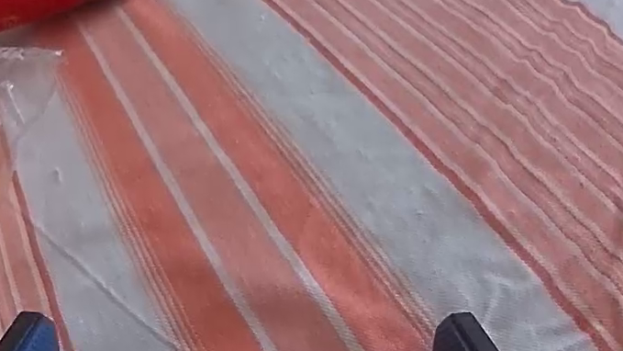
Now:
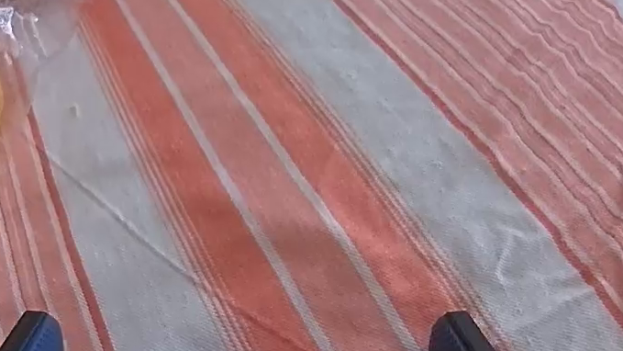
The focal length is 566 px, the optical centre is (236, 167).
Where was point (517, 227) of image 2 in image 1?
[506, 275]
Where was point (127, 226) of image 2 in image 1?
[109, 293]
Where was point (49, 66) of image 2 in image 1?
[32, 129]
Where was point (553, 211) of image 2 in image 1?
[544, 255]
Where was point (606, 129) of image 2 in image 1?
[600, 159]
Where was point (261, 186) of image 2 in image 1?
[239, 248]
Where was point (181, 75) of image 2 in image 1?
[159, 134]
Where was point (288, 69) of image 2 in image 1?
[266, 121]
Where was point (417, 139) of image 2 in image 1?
[398, 187]
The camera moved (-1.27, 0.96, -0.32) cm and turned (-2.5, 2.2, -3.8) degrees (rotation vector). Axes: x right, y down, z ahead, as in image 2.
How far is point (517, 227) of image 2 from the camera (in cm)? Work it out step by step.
Same point in image 1: (506, 275)
Lens distortion: too large to triangulate
Estimated depth ≈ 13.0 cm
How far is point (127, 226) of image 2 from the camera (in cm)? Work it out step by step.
Same point in image 1: (109, 293)
Lens distortion: small
Without the rotation = (109, 293) rotated by (2.5, -2.2, 3.8) degrees = (80, 259)
Parallax in x = 80 − 127 = -47 px
Pixels from centre = 80 − 236 = -156 px
Depth = (focal length × move right − pixels from centre × move ahead) / parallax = (566 × (-1.27) − (-156) × (-0.32)) / (-47) = (-718.82 − 49.92) / (-47) = -768.74 / (-47) = 16.4 cm
